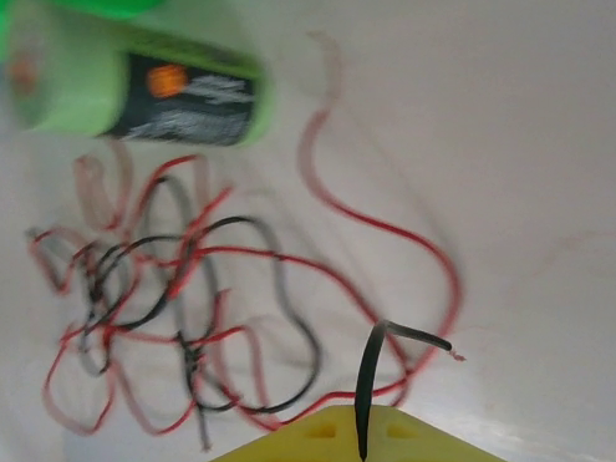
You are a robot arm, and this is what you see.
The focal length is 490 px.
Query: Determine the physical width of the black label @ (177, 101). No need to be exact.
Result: 3 centimeters
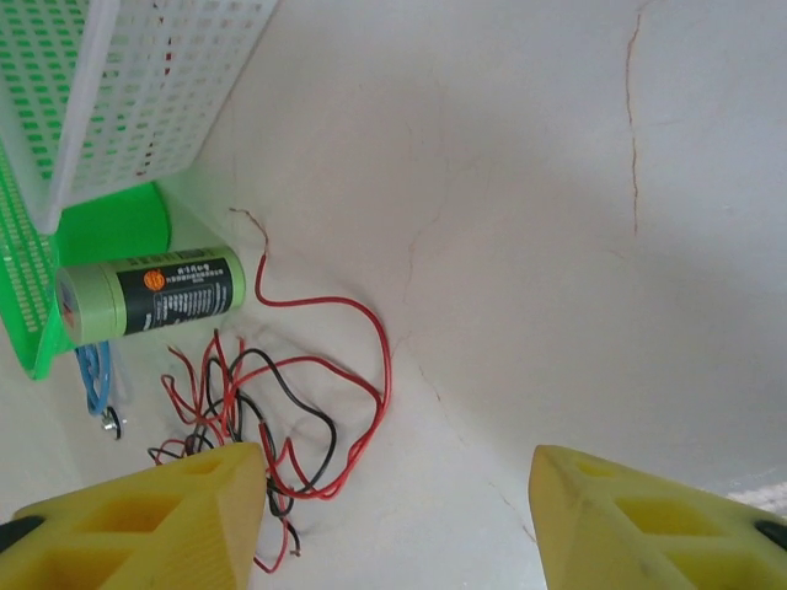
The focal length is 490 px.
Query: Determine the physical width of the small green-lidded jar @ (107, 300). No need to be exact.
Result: 5 centimeters
